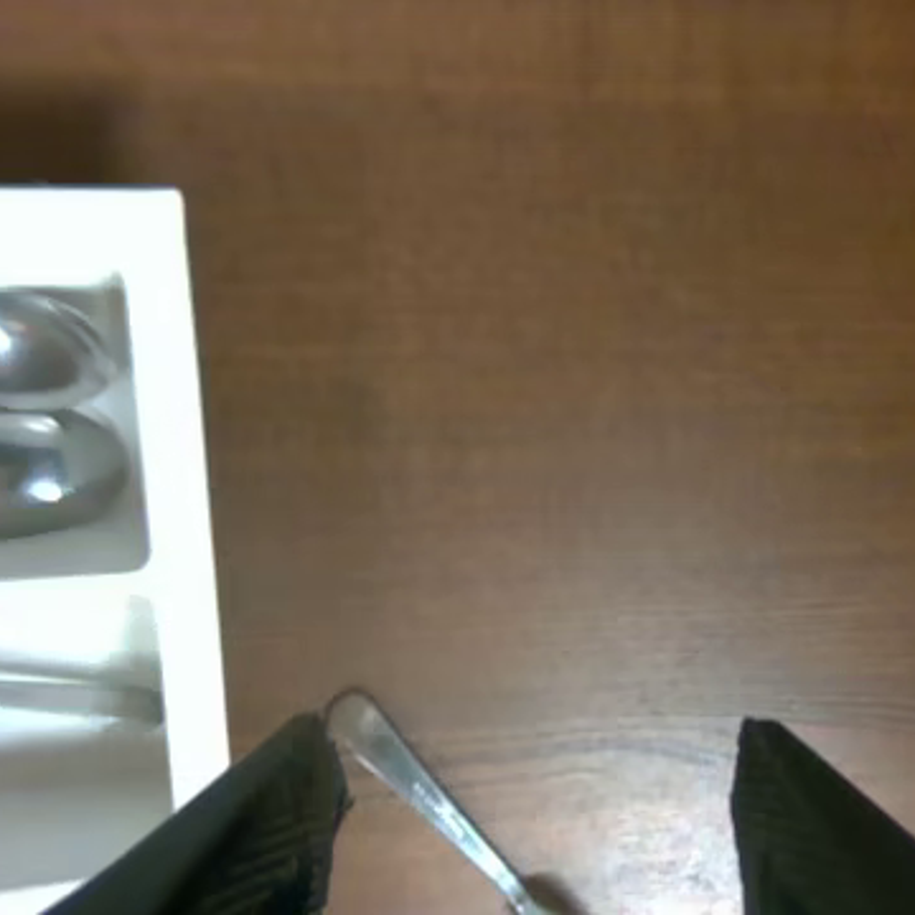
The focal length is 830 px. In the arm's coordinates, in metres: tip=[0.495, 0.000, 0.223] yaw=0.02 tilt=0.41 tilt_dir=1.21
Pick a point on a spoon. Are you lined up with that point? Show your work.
Spoon: at (19, 346)
Going straight down, the gripper lands at: (437, 517)
Gap right in the picture ≈ -0.138 m
Gap up in the picture ≈ 0.061 m
Picture right, in the arm's axes = (cos(yaw), sin(yaw)) = (cos(0.02), sin(0.02)) = (1.000, 0.020)
Picture up, in the arm's axes = (-sin(yaw), cos(yaw)) = (-0.020, 1.000)
Move = gap right · picture right + gap up · picture up = -0.138 · (1.000, 0.020) + 0.061 · (-0.020, 1.000) = (-0.139, 0.058) m
New position = tip + move = (0.495, 0.000) + (-0.139, 0.058) = (0.356, 0.058) m
Length of the move = √((-0.139)² + 0.058²) = 0.151 m
Lined up (within 0.02 m)? 0.151 ≥ 0.02, so no
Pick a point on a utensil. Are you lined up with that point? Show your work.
Utensil: at (359, 725)
Going straight down, the gripper lands at: (437, 517)
Gap right in the picture ≈ -0.030 m
Gap up in the picture ≈ -0.082 m
Picture right, in the arm's axes = (cos(yaw), sin(yaw)) = (cos(0.02), sin(0.02)) = (1.000, 0.020)
Picture up, in the arm's axes = (-sin(yaw), cos(yaw)) = (-0.020, 1.000)
Move = gap right · picture right + gap up · picture up = -0.030 · (1.000, 0.020) + (-0.082) · (-0.020, 1.000) = (-0.028, -0.083) m
New position = tip + move = (0.495, 0.000) + (-0.028, -0.083) = (0.467, -0.083) m
Length of the move = √((-0.028)² + (-0.083)²) = 0.088 m
Lined up (within 0.02 m)? 0.088 ≥ 0.02, so no
